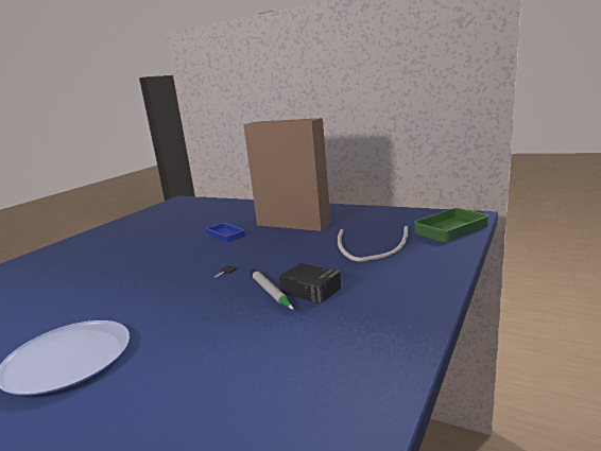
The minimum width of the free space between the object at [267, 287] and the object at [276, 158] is 21.5 cm.
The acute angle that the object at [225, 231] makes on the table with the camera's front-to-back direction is 38 deg.
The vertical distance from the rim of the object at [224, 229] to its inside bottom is 1.0 cm.
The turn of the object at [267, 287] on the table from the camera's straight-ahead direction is 25 deg.
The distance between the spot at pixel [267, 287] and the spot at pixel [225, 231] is 31.7 cm.
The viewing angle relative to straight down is 72 deg.
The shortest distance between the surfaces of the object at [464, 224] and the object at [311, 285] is 23.8 cm.
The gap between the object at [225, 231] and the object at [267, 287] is 18.4 cm.
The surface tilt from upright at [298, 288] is 0 deg.
